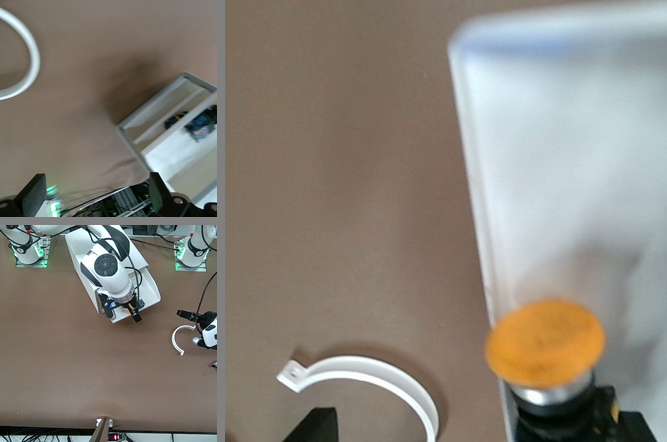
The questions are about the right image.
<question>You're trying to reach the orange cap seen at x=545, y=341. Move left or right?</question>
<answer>Right.</answer>
